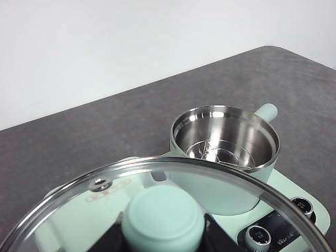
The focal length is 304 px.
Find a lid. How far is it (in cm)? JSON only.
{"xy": [77, 212], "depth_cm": 17.5}
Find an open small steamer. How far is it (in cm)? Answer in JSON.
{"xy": [226, 142], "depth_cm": 51.3}
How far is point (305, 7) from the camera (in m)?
1.071
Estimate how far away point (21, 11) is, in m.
0.578
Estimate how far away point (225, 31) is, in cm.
91.1
